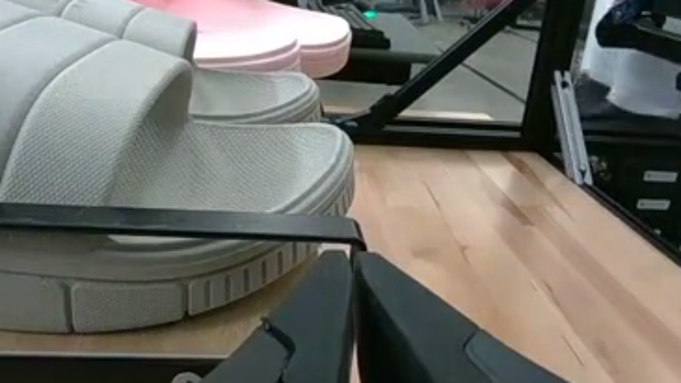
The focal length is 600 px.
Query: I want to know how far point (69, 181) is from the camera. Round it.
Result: Estimated at 5 in.
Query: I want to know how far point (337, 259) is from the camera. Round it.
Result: Estimated at 4 in.
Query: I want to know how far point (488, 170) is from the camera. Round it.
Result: Estimated at 28 in.
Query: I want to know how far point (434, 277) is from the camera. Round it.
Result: Estimated at 19 in.
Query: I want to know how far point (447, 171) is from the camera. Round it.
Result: Estimated at 27 in.
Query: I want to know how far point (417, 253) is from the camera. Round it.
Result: Estimated at 20 in.
